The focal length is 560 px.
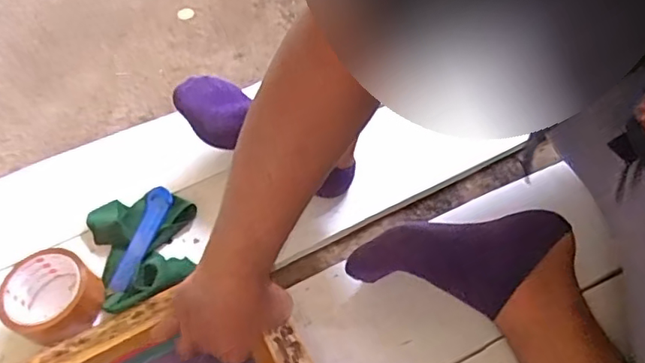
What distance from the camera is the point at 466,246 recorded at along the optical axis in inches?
22.71

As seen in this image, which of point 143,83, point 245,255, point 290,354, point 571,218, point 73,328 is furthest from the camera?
point 143,83

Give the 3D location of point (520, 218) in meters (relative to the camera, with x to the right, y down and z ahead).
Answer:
(0.206, 0.038, 0.580)

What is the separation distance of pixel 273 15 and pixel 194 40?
5.27 inches

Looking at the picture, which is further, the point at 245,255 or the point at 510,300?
the point at 510,300

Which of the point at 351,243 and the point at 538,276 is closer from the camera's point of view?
the point at 538,276

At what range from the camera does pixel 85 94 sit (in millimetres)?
832

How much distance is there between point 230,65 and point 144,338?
1.425ft

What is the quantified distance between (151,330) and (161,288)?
0.045m

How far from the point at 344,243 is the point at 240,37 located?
1.281ft

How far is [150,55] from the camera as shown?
2.791 feet

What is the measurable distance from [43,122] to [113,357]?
39.6 centimetres

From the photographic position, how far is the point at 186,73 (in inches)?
33.19

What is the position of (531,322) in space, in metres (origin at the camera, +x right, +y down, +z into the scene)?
(0.200, 0.134, 0.535)

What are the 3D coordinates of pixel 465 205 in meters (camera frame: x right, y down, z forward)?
(0.172, 0.029, 0.672)

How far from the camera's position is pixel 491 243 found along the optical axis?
57.6 cm

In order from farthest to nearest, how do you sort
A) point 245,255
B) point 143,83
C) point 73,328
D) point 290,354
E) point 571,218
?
1. point 143,83
2. point 571,218
3. point 73,328
4. point 290,354
5. point 245,255

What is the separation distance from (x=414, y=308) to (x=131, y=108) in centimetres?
49.3

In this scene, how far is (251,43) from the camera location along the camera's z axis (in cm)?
86.3

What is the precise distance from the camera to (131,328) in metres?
0.581

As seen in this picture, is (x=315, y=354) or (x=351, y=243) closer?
(x=315, y=354)

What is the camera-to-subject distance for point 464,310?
23.68 inches

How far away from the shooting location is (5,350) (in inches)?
23.96
